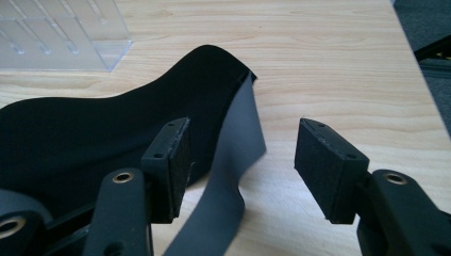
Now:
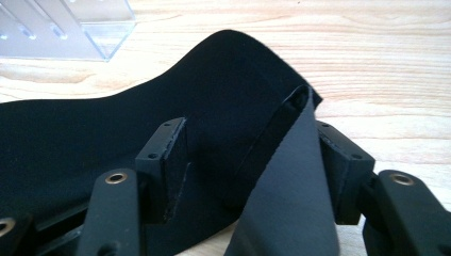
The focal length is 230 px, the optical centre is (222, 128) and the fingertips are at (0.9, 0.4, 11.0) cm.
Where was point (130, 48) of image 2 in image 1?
[128, 61]
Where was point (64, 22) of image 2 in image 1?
[78, 41]
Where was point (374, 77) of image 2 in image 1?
[310, 78]
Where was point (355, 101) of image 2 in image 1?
[297, 94]
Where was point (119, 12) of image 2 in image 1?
[118, 33]
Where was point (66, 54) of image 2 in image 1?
[75, 66]
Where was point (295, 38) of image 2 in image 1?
[256, 53]
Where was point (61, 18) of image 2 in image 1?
[76, 38]
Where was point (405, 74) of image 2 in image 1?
[331, 75]
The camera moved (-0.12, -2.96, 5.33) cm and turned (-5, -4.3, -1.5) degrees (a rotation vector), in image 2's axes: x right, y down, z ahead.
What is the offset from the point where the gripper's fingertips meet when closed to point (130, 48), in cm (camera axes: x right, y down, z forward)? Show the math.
Match in image 1: (128, 61)
Lens distortion: small
With the camera's turn undone = (128, 61) rotated by (5, 4.3, 1.5) degrees = (147, 39)
Parallax in x = 147 − 130 = 17 px
Pixels from centre = 147 − 222 = -75 px
Depth = (focal length × move right − pixels from centre × move ahead) / parallax = (230 × (-0.12) − (-75) × 5.33) / 17 = (-27.6 − (-399.75)) / 17 = 372.15 / 17 = 21.9 cm
Right of the camera = (x − centre x) × depth / focal length = (130 − 222) × 21.9 / 230 = -8.8 cm
Down from the camera = (y − centre y) × depth / focal length = (48 − 128) × 21.9 / 230 = -7.6 cm
From the fingertips = (right, down, depth) − fingertips = (-8.8, -7.6, 21.9) − (0.9, 0.4, 11.0) = (-9.7, -8.0, 10.9) cm
Would the fingertips close on that exact spot? no
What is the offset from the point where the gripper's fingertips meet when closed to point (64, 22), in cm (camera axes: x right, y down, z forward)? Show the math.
Match in image 1: (78, 41)
Lens distortion: small
With the camera's turn undone = (78, 41) rotated by (5, 4.3, 1.5) degrees = (99, 18)
Parallax in x = 99 − 64 = 35 px
Pixels from centre = 99 − 222 = -123 px
Depth = (focal length × move right − pixels from centre × move ahead) / parallax = (230 × (-0.12) − (-123) × 5.33) / 35 = (-27.6 − (-655.59)) / 35 = 627.99 / 35 = 17.9 cm
Right of the camera ≈ -12.5 cm
Down from the camera ≈ -8.3 cm
From the fingertips = (right, down, depth) − fingertips = (-12.5, -8.3, 17.9) − (0.9, 0.4, 11.0) = (-13.4, -8.7, 6.9) cm
Would the fingertips close on that exact spot? no
